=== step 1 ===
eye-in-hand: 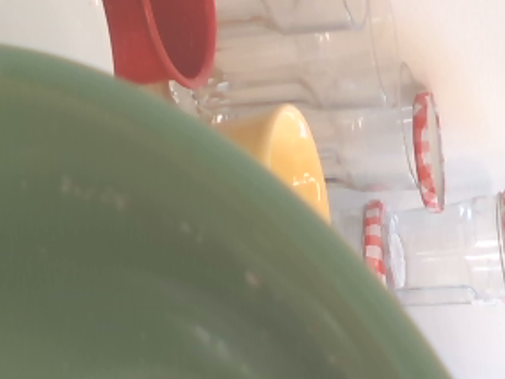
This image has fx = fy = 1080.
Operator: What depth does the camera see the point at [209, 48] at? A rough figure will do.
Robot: 506mm
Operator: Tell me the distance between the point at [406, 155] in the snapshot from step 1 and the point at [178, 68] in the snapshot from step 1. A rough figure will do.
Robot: 231mm
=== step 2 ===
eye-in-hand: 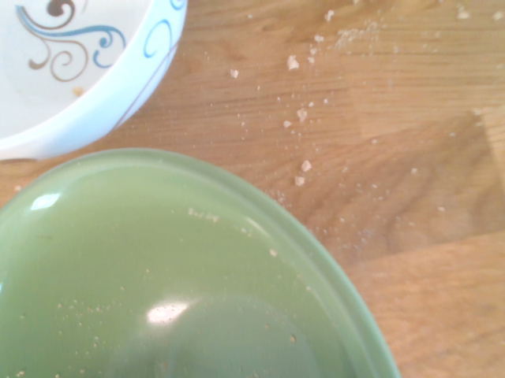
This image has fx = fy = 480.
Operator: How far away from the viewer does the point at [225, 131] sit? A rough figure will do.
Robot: 206mm
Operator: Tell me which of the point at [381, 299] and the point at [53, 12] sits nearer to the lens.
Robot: the point at [381, 299]
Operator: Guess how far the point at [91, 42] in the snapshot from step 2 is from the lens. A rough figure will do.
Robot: 214mm
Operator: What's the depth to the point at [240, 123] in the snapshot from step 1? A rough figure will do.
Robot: 498mm
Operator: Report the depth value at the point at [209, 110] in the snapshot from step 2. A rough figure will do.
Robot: 208mm
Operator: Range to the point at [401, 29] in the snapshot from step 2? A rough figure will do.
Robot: 203mm
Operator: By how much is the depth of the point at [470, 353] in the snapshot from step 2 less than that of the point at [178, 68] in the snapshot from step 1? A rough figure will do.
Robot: 305mm
